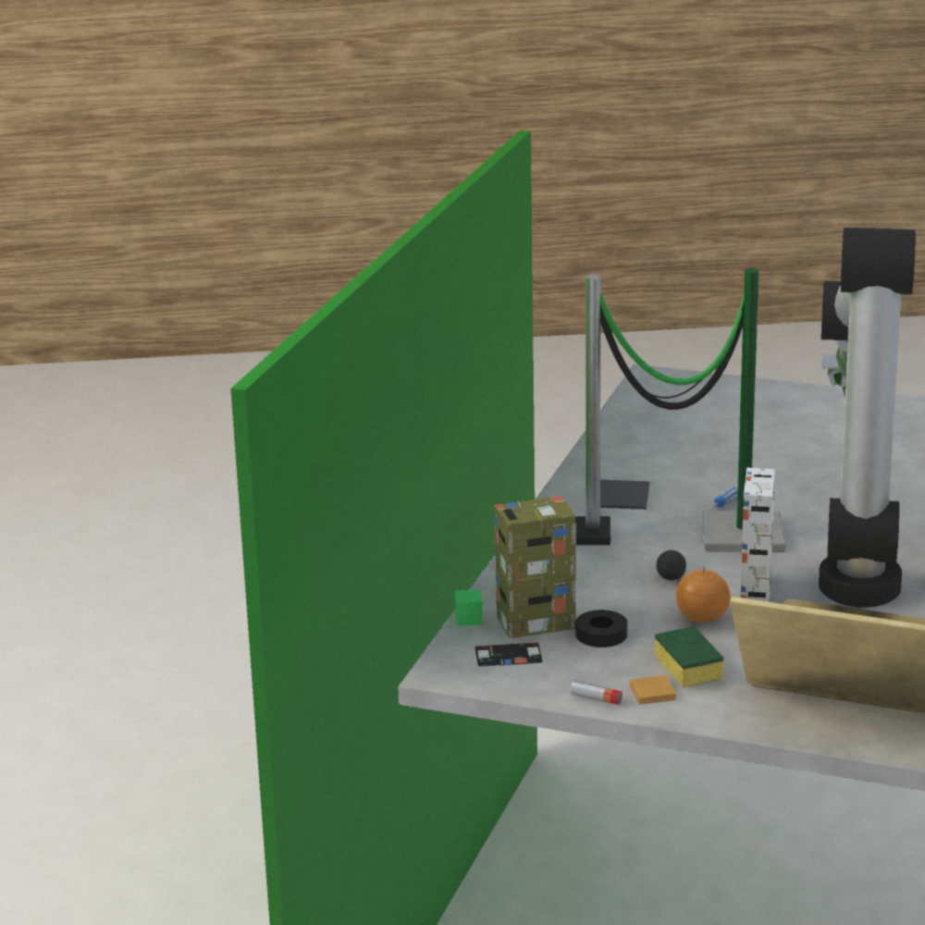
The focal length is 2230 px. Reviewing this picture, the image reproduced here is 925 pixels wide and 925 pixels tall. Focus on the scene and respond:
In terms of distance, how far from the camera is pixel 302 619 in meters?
3.053

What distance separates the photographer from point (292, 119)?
592.8 centimetres

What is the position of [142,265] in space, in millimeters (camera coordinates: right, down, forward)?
(-868, -536, 6060)

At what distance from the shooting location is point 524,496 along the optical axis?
3991 mm

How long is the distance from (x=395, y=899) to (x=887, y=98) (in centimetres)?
324.4

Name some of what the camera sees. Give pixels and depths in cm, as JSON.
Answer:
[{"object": "screwdriver", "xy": [724, 498], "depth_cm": 334.5}]

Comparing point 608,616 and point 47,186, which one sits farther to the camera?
point 47,186

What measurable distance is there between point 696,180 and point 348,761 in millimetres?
3159

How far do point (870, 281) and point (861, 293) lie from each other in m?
0.025

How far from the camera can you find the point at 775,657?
9.165ft

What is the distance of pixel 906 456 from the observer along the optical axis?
3.499 m

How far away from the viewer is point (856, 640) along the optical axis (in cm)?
269.8

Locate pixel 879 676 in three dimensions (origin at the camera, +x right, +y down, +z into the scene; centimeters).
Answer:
(51.5, 26.5, 275.9)

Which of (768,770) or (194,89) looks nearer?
(768,770)

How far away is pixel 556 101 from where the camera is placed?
597.0 cm

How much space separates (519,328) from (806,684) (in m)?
1.182

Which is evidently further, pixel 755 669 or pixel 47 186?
pixel 47 186

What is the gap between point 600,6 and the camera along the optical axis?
5.873 meters
